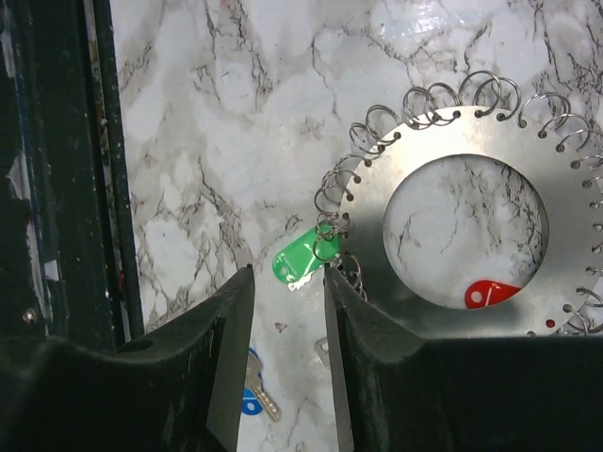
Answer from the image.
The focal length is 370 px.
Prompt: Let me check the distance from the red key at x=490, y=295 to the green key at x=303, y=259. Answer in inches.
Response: 4.3

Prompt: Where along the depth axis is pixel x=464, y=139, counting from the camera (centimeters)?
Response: 20.5

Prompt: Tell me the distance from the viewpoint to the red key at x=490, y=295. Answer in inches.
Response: 8.2

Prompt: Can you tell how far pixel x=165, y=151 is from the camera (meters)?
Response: 0.260

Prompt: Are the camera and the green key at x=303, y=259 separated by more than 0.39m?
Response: No.

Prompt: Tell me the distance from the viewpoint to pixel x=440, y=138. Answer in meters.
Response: 0.209

